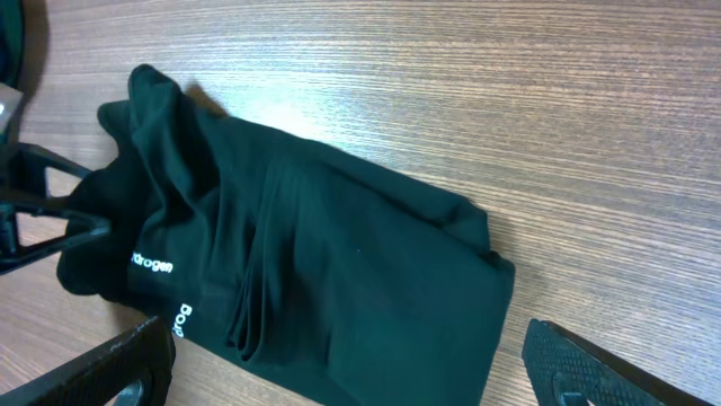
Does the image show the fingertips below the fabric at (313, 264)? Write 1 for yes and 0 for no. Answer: 1
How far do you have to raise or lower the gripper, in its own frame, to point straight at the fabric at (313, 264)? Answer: down 0.078 m
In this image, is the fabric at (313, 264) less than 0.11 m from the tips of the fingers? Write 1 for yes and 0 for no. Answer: 0
